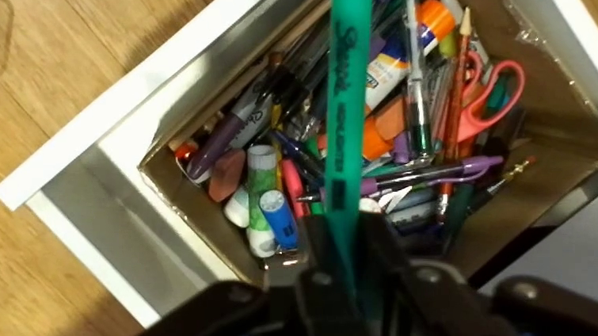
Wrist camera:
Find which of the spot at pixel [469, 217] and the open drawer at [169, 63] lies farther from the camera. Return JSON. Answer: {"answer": "spot at pixel [469, 217]"}
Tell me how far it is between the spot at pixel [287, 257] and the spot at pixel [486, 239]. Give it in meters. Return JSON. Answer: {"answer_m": 0.132}
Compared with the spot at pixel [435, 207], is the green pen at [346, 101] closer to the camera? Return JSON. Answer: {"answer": true}
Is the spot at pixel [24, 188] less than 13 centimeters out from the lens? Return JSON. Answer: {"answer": false}
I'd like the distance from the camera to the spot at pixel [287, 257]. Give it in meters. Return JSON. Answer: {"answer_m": 0.368}
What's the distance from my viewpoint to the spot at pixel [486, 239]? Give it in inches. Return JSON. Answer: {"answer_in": 15.5}
